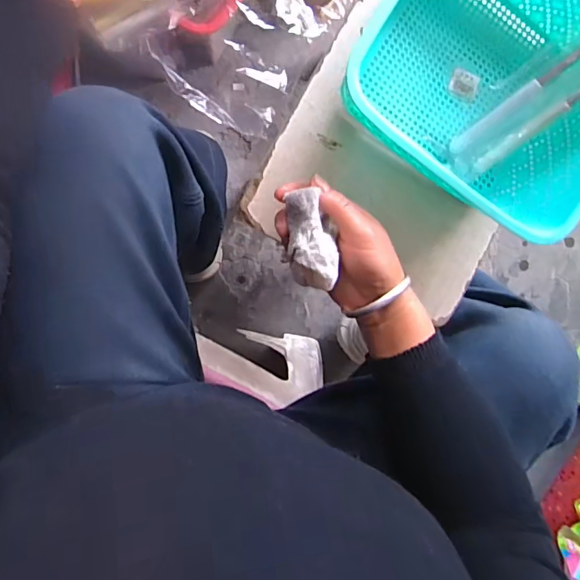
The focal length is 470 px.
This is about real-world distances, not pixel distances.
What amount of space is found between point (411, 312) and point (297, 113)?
202 millimetres

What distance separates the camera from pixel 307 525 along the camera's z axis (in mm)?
429

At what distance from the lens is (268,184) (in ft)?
1.37

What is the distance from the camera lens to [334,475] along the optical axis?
433 mm

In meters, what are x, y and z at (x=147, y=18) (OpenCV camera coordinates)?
(-0.160, -0.305, 0.485)

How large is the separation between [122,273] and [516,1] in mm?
441

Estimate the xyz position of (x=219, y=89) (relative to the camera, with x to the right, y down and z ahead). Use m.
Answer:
(-0.129, -0.365, 0.800)

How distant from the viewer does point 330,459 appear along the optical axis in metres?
0.44

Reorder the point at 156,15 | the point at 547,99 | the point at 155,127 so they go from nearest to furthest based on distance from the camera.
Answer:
the point at 547,99
the point at 155,127
the point at 156,15

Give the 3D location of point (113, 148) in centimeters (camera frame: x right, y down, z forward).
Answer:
(-14.8, -12.2, 38.9)

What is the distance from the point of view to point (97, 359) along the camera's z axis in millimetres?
433

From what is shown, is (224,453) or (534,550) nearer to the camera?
(534,550)

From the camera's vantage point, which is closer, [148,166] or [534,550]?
[534,550]

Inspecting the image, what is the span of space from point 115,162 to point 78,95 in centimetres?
6.2

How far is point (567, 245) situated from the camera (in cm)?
91.6

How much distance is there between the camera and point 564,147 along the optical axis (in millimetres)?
393

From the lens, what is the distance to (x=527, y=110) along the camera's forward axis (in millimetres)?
370

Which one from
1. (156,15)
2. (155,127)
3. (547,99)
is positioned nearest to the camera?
(547,99)

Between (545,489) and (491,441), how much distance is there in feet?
2.12

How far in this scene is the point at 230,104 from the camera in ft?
2.65

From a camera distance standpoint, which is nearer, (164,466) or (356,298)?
(356,298)

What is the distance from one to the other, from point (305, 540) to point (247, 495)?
5.9 cm

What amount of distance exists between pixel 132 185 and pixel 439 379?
303mm
